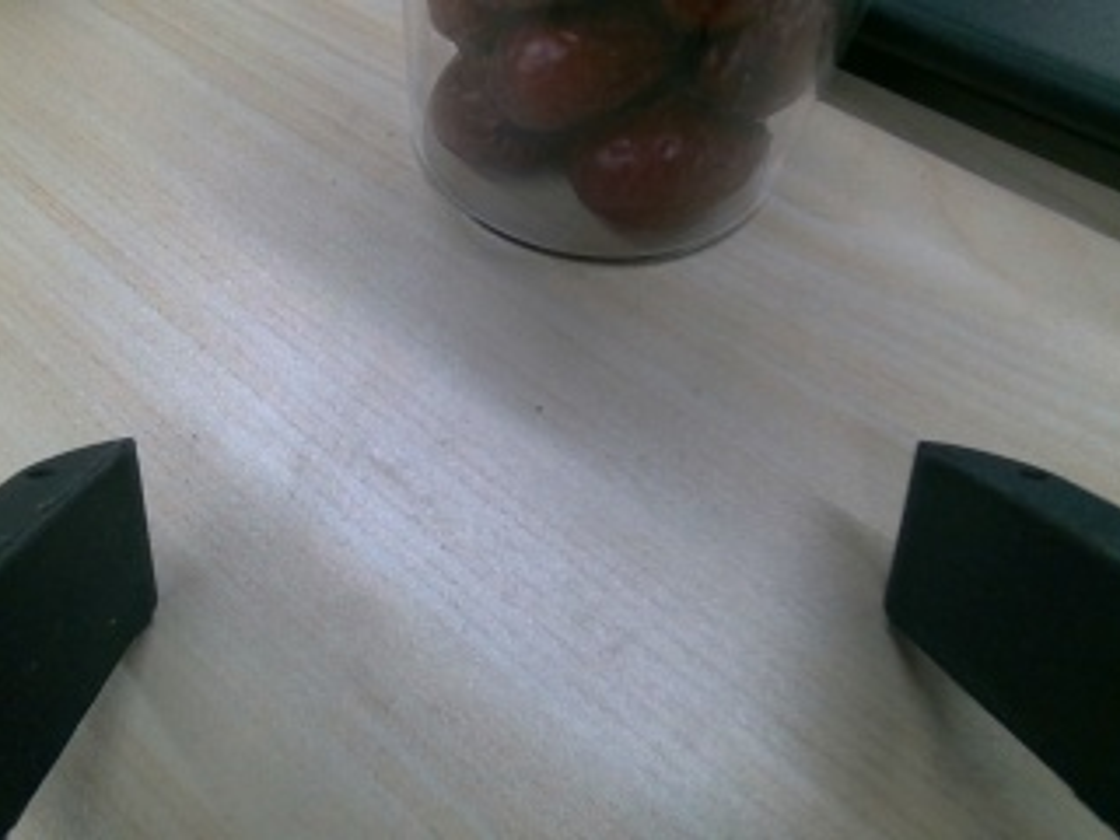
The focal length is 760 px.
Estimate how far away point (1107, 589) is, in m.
0.06
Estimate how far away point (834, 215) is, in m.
0.12
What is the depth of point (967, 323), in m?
0.12
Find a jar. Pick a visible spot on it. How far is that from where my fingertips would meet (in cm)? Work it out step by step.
Where the fingertips would meet: at (510, 463), depth ≈ 11.2 cm
Jar: at (607, 110), depth ≈ 9.8 cm
Ahead = object depth - fingertip depth = 9.8 - 11.2 = -1.4 cm
Right of the fingertips ≈ 1.2 cm
Down from the fingertips ≈ -4.7 cm
Distance = √(ahead² + right² + down²) = √((-1.4)² + 1.2² + (-4.7)²) = 5.0 cm
